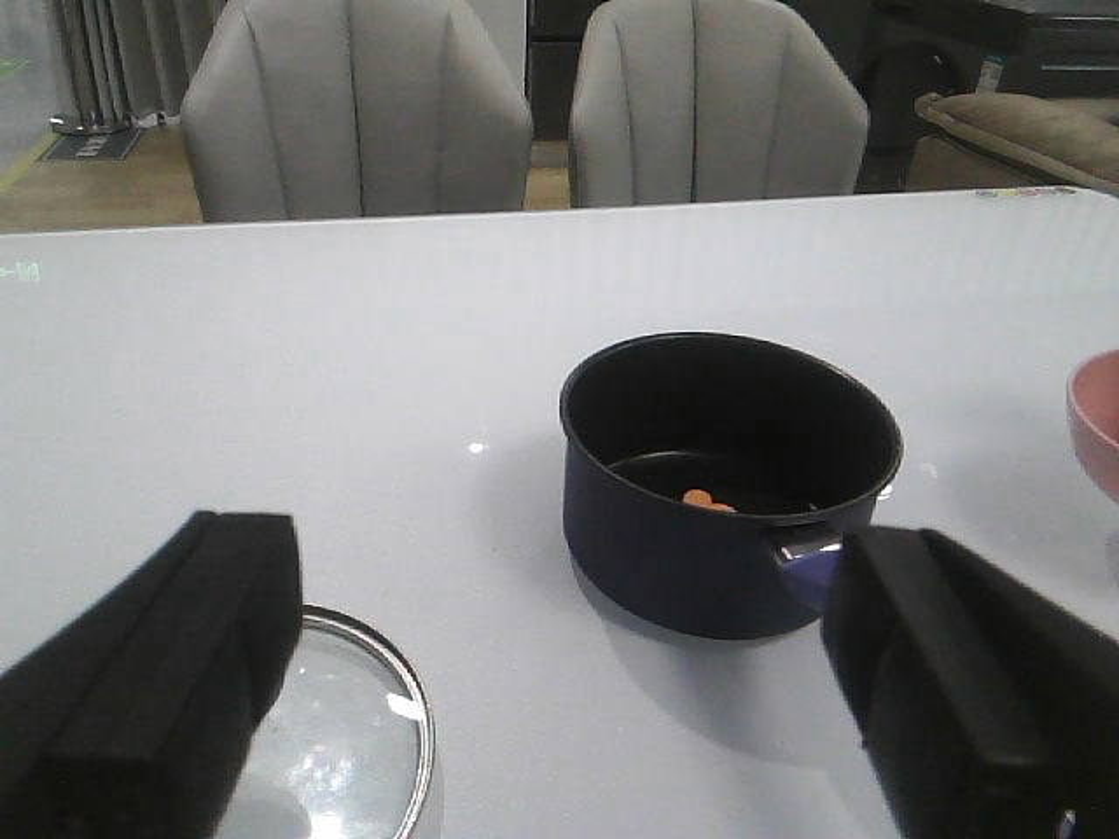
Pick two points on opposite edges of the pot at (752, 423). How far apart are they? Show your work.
Physical span ≈ 16.9 cm
Opposite edges: (637, 614), (772, 343)
Span in pixels = √((772 - 637)² + (614 - 343)²) = 303 px
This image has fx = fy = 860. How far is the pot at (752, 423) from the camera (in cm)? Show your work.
Distance = focal length × physical span / span in pixels = 860 × 16.9 / 303 = 48.0 cm
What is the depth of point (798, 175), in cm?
137.0
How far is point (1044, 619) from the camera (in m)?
0.078
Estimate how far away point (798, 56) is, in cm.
133.2
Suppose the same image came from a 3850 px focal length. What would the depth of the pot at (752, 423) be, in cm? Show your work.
Distance = focal length × physical span / span in pixels = 3850 × 16.9 / 303 = 214.7 cm
